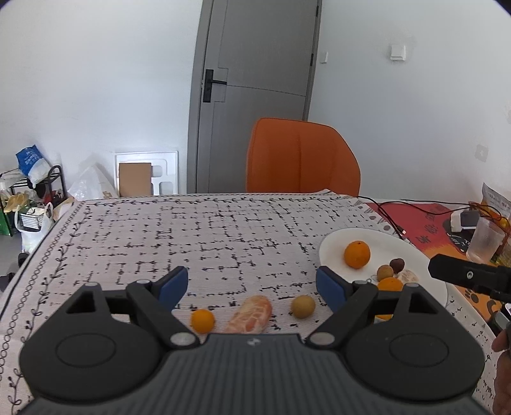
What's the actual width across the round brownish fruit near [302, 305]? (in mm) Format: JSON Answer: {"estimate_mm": 28}
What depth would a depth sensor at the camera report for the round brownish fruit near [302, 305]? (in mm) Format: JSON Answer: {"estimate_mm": 240}
